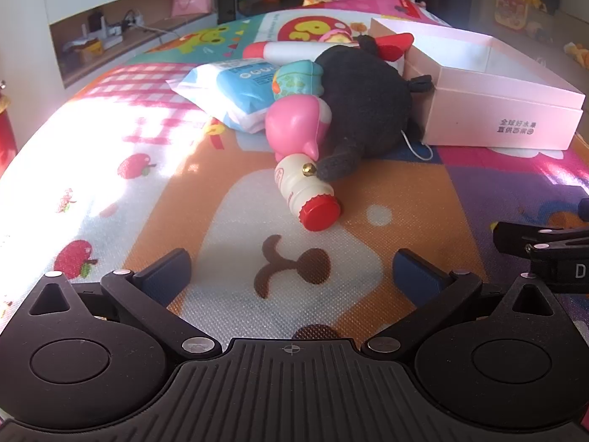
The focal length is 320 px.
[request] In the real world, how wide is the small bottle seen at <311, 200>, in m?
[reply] Approximately 0.022 meters.
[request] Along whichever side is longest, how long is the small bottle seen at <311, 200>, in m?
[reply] close to 0.046 meters
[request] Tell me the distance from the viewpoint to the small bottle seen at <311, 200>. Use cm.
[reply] It's roughly 15.9 centimeters from the lens.
